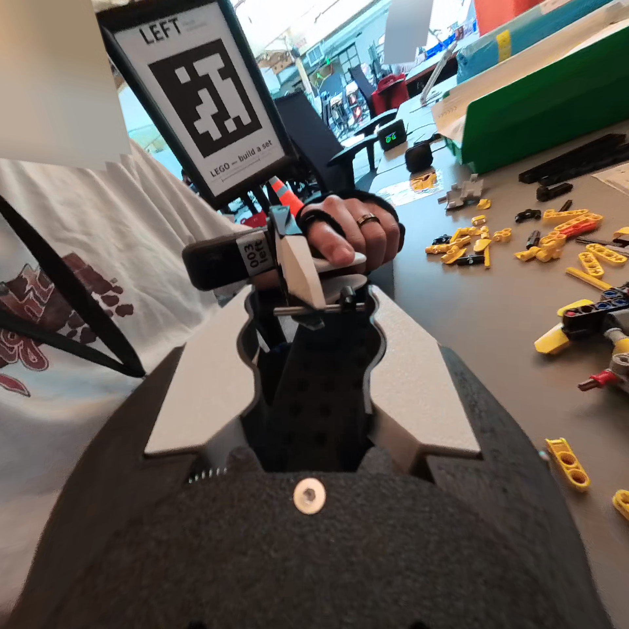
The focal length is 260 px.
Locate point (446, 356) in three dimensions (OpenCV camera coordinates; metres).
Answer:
(0.043, 0.014, 0.087)

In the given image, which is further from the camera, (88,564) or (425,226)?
(425,226)

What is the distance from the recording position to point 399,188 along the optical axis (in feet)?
1.729

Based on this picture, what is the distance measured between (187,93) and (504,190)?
55.5cm

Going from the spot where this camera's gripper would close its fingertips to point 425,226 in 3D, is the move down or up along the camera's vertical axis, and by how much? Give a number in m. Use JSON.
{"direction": "up", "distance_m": 0.110}

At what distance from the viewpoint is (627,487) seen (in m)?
0.120

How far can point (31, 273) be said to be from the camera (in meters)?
0.205

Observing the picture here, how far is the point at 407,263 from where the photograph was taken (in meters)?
0.328

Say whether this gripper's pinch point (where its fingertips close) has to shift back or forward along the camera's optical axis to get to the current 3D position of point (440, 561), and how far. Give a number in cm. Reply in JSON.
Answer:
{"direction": "back", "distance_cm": 11.0}

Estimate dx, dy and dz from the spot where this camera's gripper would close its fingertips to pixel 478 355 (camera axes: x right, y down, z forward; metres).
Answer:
(0.124, 0.046, 0.046)

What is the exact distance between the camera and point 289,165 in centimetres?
62.2

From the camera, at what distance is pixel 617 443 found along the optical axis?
0.132 metres

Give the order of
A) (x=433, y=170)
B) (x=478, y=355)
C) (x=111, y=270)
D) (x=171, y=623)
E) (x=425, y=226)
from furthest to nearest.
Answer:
(x=433, y=170) → (x=425, y=226) → (x=111, y=270) → (x=478, y=355) → (x=171, y=623)

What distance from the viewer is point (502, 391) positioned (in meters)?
0.173

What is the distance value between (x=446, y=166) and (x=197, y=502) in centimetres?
61.7

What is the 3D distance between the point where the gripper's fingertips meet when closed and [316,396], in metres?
0.094

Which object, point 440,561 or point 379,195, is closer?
point 440,561

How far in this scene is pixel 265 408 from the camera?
227mm

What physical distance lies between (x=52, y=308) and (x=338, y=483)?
26.7 centimetres

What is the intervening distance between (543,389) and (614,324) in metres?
0.051

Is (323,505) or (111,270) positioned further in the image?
(111,270)

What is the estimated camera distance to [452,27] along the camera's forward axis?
3.198 meters

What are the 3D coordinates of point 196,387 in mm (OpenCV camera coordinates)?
(-34, 21, 76)

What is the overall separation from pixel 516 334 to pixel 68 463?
329 millimetres

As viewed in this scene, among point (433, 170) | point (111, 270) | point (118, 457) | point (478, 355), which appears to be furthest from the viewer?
point (433, 170)

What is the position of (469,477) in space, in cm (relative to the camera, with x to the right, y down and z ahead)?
(3.3, 3.5, 5.6)

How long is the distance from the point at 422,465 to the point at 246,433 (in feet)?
0.147
